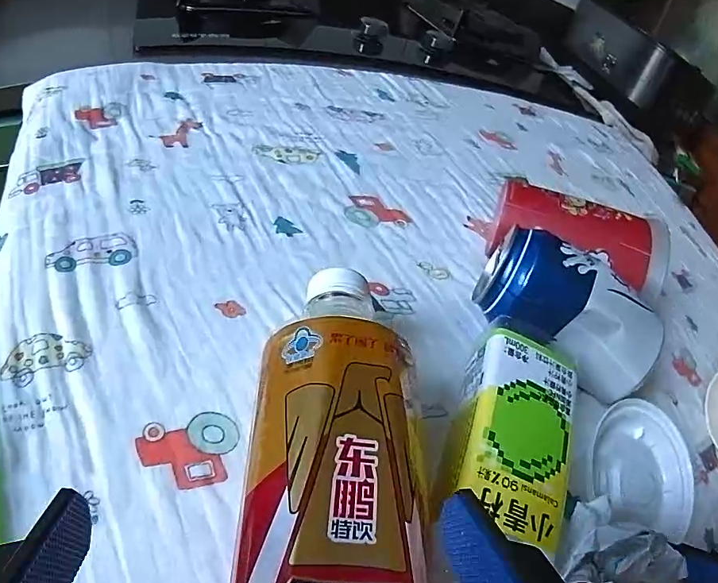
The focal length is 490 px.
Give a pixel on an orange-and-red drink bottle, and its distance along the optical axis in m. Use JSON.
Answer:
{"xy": [338, 509], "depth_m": 0.132}

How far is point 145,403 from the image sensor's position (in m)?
0.20

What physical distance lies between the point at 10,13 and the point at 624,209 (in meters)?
0.88

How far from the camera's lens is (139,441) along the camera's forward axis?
18.6cm

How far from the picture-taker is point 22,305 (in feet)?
0.69

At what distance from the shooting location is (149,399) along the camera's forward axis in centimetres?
20.1

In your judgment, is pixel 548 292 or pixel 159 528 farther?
pixel 548 292

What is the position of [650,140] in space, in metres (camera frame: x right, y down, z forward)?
(0.529, -0.283, 0.738)

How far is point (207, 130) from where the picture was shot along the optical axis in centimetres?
35.3

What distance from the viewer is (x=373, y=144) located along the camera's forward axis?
39.9 cm

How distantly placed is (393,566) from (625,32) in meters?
0.99

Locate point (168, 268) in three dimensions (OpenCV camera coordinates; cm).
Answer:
(-10.2, -1.4, 25.3)

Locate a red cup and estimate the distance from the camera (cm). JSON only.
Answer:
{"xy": [580, 227], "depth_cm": 28.8}

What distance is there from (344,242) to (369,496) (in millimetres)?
190

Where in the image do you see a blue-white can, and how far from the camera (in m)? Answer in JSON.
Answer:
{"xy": [573, 318], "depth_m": 0.248}

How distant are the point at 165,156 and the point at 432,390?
23.8cm

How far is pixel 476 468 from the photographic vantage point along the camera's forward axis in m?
0.18

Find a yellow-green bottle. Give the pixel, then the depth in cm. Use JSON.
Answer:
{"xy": [521, 445], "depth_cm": 19.1}

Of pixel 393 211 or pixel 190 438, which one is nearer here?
pixel 190 438

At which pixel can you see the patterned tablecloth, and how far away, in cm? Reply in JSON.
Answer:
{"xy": [183, 231], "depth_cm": 27.5}

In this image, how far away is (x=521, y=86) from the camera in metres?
0.73

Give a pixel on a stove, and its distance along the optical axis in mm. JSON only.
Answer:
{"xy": [231, 1], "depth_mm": 607}

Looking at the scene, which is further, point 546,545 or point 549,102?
point 549,102
